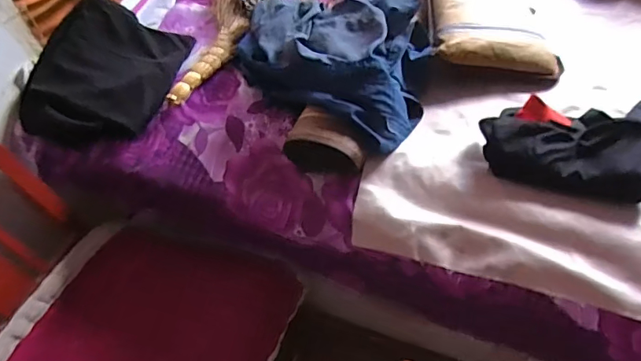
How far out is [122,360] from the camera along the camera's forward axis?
861 millimetres

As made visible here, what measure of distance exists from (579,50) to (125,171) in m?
0.92

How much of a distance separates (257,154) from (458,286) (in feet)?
1.32

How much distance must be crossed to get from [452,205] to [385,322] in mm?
535

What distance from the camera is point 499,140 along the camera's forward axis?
28.38 inches

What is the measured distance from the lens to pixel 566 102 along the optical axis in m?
0.84

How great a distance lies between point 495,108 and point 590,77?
212mm

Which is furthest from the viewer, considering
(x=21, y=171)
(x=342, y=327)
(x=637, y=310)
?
(x=342, y=327)

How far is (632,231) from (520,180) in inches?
6.49

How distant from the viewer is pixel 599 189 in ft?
2.20

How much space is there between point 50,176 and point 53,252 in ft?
0.48

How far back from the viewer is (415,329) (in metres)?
1.14

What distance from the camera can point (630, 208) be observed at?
0.68m

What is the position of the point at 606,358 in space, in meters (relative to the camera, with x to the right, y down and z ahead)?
(0.401, 0.249, 0.654)

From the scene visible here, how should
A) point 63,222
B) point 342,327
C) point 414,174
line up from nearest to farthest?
1. point 414,174
2. point 63,222
3. point 342,327

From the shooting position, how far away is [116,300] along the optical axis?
90.3 centimetres

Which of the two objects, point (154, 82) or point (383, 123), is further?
point (154, 82)

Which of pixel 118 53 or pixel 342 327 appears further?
pixel 342 327

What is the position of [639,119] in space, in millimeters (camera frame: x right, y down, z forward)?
(501, -97, 729)

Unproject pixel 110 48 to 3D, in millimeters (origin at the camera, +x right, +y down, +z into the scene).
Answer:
(-429, -271, 993)

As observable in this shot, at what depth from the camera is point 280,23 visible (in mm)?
945

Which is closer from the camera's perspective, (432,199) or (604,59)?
(432,199)

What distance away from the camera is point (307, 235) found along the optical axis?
77.5 cm
